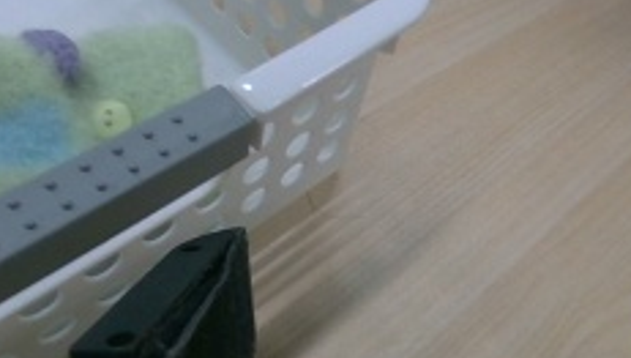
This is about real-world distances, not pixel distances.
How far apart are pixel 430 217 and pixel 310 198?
0.141 feet

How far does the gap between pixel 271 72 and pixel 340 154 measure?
0.260 feet

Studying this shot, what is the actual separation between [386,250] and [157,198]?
0.102 metres

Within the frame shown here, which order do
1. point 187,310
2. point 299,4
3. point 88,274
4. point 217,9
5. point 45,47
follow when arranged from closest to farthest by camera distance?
1. point 187,310
2. point 88,274
3. point 45,47
4. point 299,4
5. point 217,9

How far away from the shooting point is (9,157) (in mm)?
155

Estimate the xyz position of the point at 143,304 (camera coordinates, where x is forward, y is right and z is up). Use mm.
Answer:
(74, -20, -15)

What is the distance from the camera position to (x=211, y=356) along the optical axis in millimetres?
81

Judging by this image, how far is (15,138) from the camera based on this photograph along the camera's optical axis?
15.6cm

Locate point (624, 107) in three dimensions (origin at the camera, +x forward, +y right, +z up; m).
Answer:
(0.254, 0.141, 0.033)

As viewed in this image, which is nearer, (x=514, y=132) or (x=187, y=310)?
(x=187, y=310)

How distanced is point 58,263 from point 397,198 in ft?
0.418

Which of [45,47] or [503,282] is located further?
[503,282]

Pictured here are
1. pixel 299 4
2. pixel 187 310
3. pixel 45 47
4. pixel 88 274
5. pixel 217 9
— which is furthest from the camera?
pixel 217 9

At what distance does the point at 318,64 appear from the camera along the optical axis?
12.8cm

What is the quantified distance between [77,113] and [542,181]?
16.1cm

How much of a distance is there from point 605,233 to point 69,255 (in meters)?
0.185

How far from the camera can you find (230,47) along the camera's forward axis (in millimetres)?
235

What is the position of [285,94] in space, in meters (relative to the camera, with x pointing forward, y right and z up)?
(0.122, -0.005, 0.017)

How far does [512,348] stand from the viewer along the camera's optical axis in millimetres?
182

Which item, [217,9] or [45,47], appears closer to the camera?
[45,47]

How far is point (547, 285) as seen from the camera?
0.197 metres

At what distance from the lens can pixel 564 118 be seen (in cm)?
24.6

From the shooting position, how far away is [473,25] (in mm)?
273
